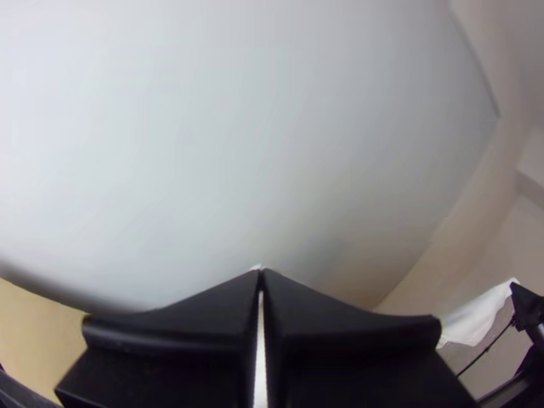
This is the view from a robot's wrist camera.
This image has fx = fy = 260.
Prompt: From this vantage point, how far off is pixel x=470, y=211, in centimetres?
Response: It's 101.8cm away.

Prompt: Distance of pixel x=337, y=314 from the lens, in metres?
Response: Pixel x=337, y=314 sits about 0.051m away.

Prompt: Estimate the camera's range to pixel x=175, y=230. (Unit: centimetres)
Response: About 57.2cm from the camera.

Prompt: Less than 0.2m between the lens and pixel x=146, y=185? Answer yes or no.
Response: No.

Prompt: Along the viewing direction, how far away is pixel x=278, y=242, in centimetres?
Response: Its depth is about 68.8cm.

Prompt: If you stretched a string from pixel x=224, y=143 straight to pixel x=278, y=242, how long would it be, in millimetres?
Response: Estimated: 307mm.

